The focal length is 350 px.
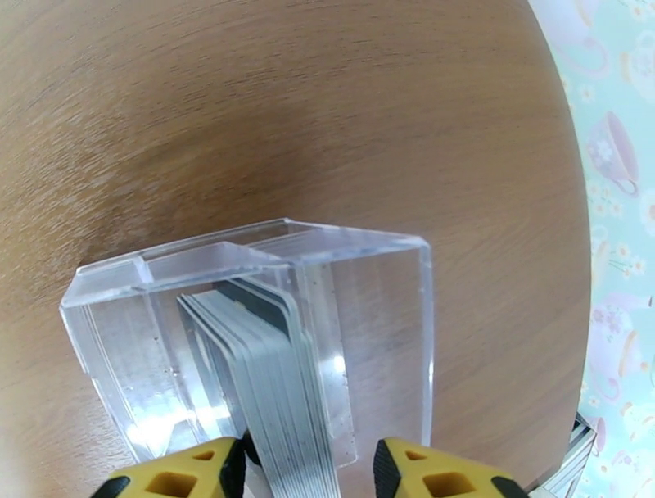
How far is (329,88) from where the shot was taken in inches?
4.91

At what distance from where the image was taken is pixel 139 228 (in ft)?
0.40

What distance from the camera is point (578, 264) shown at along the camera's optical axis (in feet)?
0.60

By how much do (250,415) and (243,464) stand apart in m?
0.02

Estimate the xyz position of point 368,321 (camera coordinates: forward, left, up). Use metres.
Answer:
(0.153, -0.021, -0.022)

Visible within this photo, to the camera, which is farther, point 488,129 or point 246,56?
point 488,129

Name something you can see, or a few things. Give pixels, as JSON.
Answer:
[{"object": "clear stand", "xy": [384, 328]}]

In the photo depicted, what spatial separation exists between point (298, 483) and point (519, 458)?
248 mm

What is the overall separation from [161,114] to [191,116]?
0.50 inches

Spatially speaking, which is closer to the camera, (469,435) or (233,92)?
(233,92)

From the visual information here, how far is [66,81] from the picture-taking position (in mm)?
96

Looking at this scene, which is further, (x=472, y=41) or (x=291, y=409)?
(x=472, y=41)

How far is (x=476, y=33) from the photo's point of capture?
131mm

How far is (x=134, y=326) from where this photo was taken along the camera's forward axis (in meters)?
0.13

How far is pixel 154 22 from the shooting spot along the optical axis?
99mm

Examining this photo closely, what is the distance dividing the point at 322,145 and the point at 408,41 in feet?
0.22

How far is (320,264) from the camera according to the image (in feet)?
0.46

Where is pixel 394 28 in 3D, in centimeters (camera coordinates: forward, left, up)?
(12.3, -3.3, 11.1)
